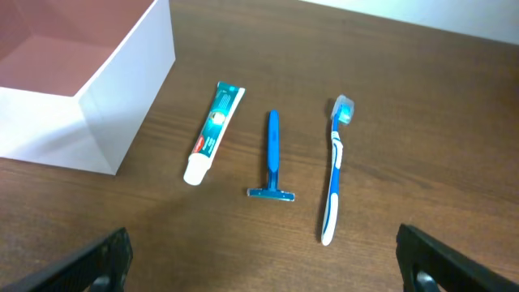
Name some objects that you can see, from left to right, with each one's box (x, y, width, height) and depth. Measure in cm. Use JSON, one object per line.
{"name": "white box", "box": [0, 0, 175, 174], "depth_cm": 19.2}
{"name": "toothpaste tube", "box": [183, 82, 63, 104], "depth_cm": 31.0}
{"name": "blue razor", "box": [247, 110, 48, 91], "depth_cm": 24.2}
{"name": "blue white toothbrush", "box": [321, 95, 33, 151], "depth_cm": 31.7}

